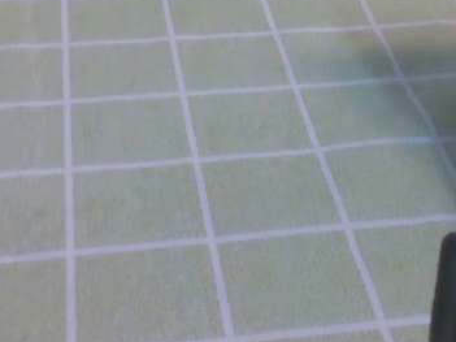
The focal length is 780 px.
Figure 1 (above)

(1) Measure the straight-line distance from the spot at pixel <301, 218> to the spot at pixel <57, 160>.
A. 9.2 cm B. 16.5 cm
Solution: A
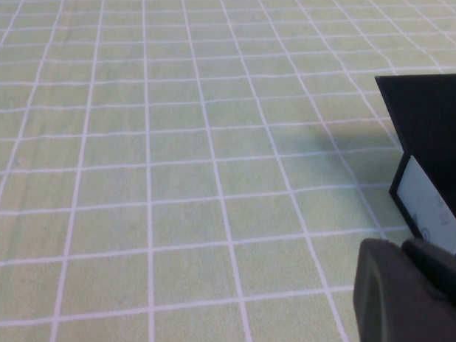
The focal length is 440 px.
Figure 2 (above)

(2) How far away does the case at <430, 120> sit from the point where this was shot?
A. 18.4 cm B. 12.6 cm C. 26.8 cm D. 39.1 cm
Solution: C
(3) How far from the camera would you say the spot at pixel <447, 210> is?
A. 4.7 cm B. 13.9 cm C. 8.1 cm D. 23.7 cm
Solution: D
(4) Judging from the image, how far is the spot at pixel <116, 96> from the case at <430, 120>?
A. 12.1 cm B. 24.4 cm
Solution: B
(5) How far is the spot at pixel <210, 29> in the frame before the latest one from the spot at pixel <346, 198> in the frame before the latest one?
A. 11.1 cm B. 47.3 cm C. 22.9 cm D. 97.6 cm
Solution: A
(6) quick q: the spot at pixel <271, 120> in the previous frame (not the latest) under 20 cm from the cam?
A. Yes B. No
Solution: B
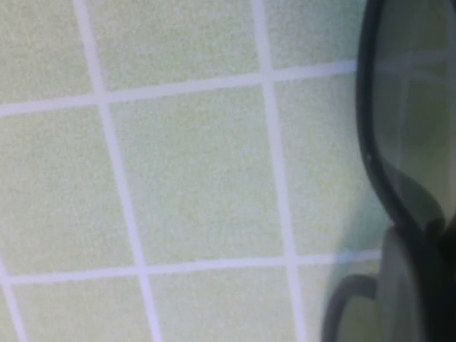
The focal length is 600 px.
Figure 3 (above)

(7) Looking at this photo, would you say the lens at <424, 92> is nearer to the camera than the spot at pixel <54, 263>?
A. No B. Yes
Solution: B
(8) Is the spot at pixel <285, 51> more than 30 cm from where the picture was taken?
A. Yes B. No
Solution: B
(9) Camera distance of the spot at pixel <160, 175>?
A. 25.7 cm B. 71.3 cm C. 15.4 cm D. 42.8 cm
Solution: C
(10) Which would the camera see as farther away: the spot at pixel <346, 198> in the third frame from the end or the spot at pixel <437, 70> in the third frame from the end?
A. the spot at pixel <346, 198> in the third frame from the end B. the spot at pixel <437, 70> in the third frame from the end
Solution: B
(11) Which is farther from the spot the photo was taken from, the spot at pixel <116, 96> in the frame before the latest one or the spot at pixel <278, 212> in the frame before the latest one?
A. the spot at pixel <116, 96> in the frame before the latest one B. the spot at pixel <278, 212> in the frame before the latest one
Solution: A
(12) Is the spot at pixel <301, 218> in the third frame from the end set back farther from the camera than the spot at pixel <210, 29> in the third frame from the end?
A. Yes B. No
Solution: B
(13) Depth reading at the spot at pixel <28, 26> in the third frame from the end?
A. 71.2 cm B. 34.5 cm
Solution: B
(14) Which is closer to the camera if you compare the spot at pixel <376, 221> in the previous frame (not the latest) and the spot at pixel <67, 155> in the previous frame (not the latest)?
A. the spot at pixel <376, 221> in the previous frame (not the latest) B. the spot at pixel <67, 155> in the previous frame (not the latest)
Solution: A
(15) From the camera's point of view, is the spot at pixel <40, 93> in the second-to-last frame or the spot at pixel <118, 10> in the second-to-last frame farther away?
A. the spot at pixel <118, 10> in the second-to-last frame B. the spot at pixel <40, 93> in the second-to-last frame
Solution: A
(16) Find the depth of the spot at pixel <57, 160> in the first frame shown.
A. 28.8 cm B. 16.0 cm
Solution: A
